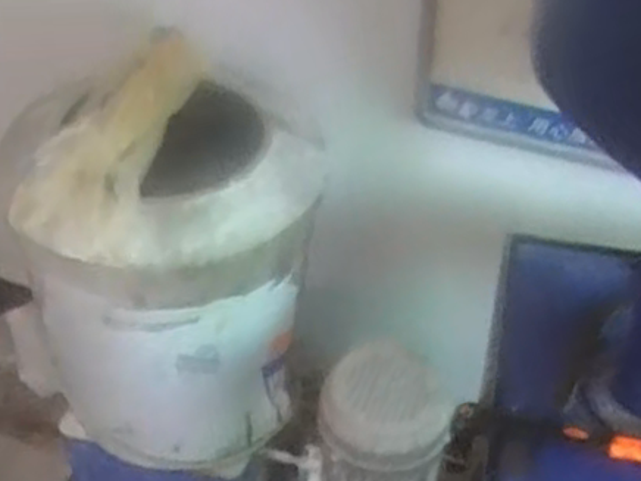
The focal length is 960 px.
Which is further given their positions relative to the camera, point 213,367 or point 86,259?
point 213,367

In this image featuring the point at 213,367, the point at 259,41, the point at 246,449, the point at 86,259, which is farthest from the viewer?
the point at 259,41

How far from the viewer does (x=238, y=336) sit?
1100mm

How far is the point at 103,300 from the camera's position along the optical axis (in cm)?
103.0

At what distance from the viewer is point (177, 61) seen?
1.15 metres

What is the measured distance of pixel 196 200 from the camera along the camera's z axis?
104.1 cm

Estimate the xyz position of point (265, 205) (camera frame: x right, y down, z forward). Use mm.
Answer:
(-58, -37, 1018)

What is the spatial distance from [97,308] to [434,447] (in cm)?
48.7

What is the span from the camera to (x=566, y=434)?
87.8cm

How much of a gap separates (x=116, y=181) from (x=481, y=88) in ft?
1.51

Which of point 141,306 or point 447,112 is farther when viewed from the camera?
point 447,112

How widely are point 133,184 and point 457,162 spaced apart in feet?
1.64

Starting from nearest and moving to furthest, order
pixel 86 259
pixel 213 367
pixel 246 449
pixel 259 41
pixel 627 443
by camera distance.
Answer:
pixel 627 443 → pixel 86 259 → pixel 213 367 → pixel 246 449 → pixel 259 41

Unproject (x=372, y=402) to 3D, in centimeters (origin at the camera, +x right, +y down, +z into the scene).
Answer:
(7.2, 22.4, 133.1)

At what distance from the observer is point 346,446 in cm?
132.7

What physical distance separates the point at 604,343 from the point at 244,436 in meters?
0.54

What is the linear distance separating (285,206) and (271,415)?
0.39 metres

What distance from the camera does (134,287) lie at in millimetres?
1016

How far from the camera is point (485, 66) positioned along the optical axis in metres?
1.16

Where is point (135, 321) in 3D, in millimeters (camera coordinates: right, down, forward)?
(-198, 87, 1048)

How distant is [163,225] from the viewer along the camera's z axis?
1015 millimetres

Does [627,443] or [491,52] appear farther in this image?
[491,52]

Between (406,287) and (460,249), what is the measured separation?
106 mm
